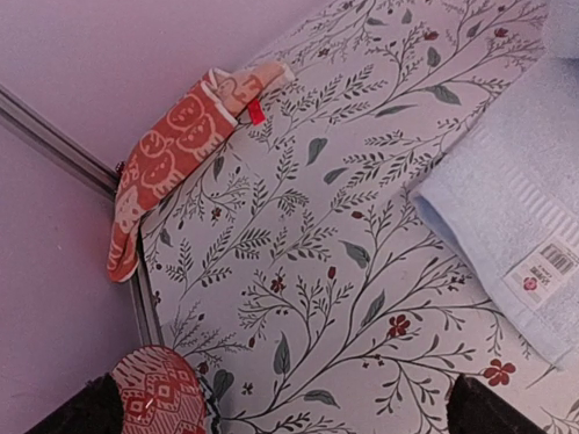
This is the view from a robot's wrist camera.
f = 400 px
Give a pixel on a small patterned bowl, and its distance along the optical axis in centimetres.

(x=158, y=413), 21 centimetres

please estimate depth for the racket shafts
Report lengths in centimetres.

Not visible.

Find the depth of point (x=455, y=245). Report lengths in centimetres.

26

